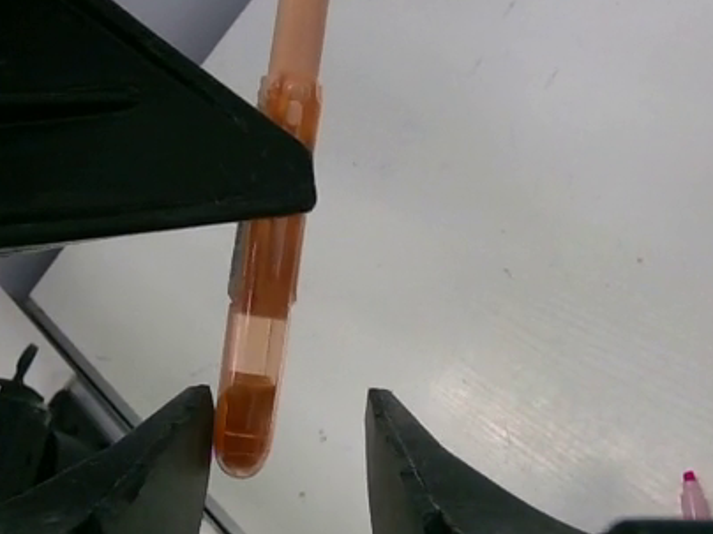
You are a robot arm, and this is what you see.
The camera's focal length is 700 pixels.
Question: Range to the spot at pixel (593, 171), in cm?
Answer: The camera sees the spot at pixel (593, 171) at a depth of 45.6cm.

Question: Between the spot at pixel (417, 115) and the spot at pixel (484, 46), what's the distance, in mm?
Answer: The distance of the spot at pixel (417, 115) from the spot at pixel (484, 46) is about 74mm.

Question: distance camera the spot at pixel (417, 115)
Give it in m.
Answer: The distance from the camera to the spot at pixel (417, 115) is 0.551m.

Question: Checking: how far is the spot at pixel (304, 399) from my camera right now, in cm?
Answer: From where the picture was taken, the spot at pixel (304, 399) is about 47.5cm away.

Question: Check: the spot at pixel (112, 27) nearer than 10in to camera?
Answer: Yes.

